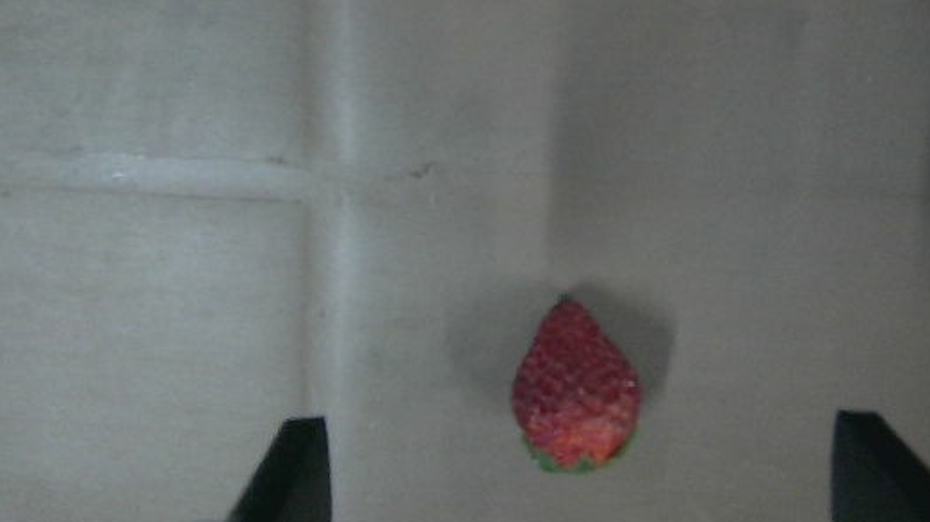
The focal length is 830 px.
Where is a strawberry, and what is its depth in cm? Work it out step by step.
Position in the image: (576, 394)
Opposite edges: (531, 347), (616, 453)
Apparent size = √((616 − 531)² + (453 − 347)²) = 136 px
Actual size ≈ 3.1 cm
Distance = focal length × actual size / apparent size = 830 × 3.1 / 136 = 18.9 cm
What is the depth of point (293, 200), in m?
0.209
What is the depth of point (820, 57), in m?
0.198
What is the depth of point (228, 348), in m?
0.218
